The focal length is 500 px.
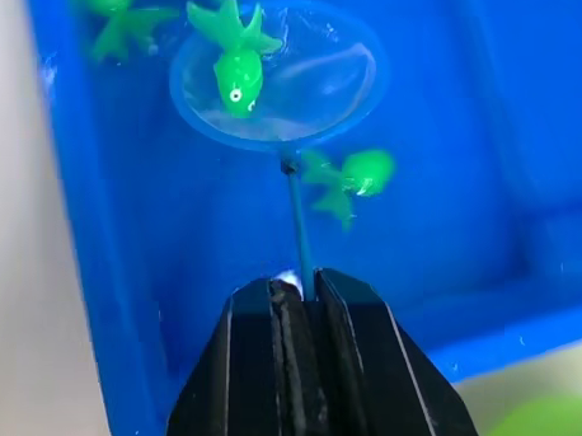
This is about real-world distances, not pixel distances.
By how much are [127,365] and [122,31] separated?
0.139 metres

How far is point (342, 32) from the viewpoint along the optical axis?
193 millimetres

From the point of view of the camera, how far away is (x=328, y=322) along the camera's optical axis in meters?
0.077

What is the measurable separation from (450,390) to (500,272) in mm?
171

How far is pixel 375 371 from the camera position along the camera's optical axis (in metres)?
0.063

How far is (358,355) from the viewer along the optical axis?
6.5 centimetres

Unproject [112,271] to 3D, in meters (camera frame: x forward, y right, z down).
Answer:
(0.119, -0.044, 0.013)

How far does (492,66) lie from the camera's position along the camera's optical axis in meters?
0.234

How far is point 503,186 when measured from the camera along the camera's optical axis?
0.754 ft

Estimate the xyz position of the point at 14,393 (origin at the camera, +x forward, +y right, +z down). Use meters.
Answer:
(0.174, -0.102, 0.065)

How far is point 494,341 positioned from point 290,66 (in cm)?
11.6

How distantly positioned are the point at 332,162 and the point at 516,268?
9.5cm

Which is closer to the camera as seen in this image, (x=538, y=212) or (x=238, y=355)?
(x=238, y=355)

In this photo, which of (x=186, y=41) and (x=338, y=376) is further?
(x=186, y=41)

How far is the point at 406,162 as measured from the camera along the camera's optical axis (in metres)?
0.219

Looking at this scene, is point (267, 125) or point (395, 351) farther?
point (267, 125)

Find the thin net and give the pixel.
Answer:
(273, 74)

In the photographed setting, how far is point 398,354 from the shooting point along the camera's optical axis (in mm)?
67
